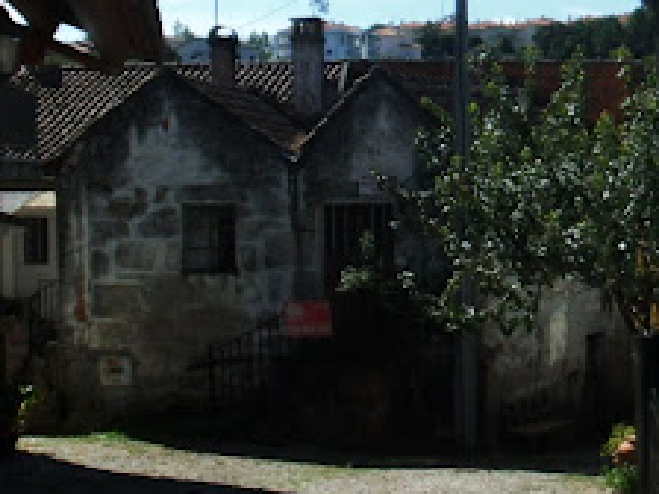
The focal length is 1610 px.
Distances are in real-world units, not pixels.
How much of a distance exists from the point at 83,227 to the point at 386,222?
189 inches

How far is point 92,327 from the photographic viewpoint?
2562cm

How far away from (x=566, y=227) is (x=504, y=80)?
3.83 meters

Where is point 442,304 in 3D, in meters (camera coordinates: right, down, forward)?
(1.46, 0.73, 20.71)

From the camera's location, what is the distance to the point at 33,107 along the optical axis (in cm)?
1564

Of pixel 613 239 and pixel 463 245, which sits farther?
pixel 463 245

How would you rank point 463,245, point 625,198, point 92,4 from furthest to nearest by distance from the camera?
point 463,245 → point 625,198 → point 92,4

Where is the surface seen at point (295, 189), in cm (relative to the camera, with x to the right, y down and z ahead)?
(-52, -90, 2524)

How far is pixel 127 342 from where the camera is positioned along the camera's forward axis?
25554 mm

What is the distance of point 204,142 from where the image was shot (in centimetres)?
2547

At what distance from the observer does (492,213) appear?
1762 centimetres

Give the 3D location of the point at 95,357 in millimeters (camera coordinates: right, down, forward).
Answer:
(-3647, 1717, 25625)

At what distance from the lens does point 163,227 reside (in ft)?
84.0

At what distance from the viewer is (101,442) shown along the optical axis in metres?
23.0

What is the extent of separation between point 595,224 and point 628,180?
0.57 m

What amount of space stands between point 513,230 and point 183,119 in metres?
9.27

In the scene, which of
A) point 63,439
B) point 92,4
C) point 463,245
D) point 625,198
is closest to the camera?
point 92,4

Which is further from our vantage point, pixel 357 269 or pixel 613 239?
pixel 357 269

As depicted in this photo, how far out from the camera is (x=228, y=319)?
2534 centimetres

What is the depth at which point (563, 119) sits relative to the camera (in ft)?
58.4

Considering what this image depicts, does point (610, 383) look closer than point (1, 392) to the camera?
No

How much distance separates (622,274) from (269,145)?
33.5 feet

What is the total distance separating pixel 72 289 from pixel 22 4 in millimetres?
19930
